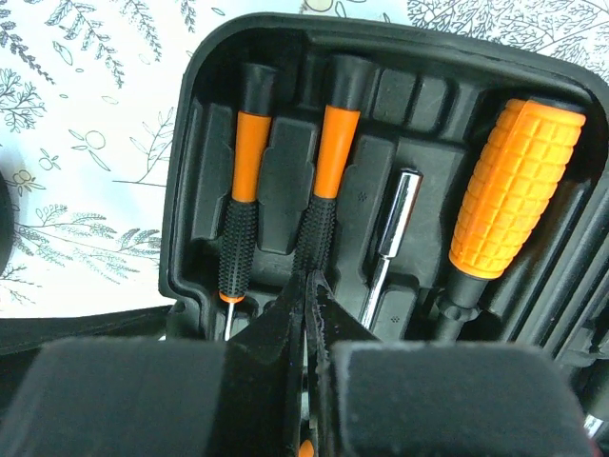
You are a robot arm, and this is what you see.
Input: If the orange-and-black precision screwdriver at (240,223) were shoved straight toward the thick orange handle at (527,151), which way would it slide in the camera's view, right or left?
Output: right
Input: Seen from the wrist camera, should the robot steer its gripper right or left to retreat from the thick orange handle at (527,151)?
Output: left
